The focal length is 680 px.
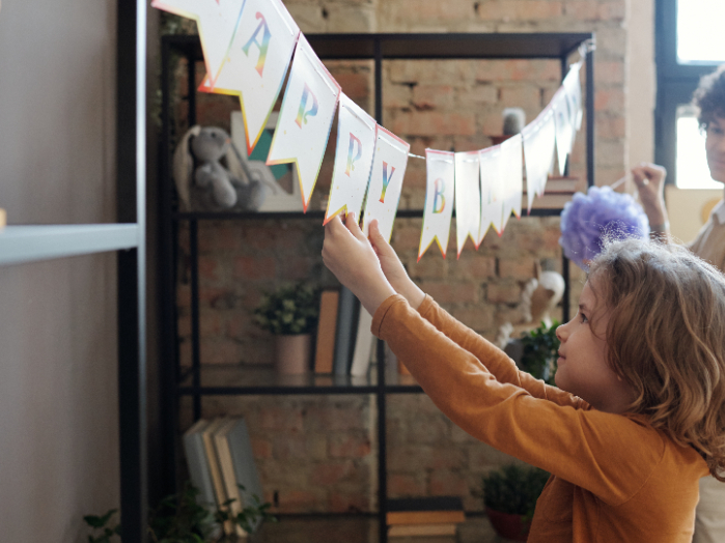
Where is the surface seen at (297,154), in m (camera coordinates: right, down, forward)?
(-0.08, -0.14, 0.83)

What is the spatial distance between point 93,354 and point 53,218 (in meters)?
0.37

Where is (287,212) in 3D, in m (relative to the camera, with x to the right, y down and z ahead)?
(-0.20, -0.16, 1.88)

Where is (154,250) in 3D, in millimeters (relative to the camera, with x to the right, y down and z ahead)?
(-608, -64, 2054)

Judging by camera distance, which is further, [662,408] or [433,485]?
[433,485]

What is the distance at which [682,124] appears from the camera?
2262mm

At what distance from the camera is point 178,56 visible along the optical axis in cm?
208

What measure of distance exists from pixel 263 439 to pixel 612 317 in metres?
1.51

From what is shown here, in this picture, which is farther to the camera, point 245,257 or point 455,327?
point 245,257

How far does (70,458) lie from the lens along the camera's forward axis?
1464mm

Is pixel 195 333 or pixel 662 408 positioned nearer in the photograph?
pixel 662 408

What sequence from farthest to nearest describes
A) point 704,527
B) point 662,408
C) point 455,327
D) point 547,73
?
1. point 547,73
2. point 704,527
3. point 455,327
4. point 662,408

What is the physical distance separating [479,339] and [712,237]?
767 millimetres

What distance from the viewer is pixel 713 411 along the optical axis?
0.88 metres

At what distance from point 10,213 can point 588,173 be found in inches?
54.8

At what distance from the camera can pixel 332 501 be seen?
2.20 m

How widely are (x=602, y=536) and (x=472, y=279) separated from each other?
50.9 inches

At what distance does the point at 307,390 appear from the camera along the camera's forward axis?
187 cm

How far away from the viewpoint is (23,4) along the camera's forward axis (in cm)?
120

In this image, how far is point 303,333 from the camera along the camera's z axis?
2023mm

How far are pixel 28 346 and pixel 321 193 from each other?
0.97m

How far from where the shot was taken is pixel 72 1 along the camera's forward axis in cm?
142

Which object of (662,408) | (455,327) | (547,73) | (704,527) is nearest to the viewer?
(662,408)
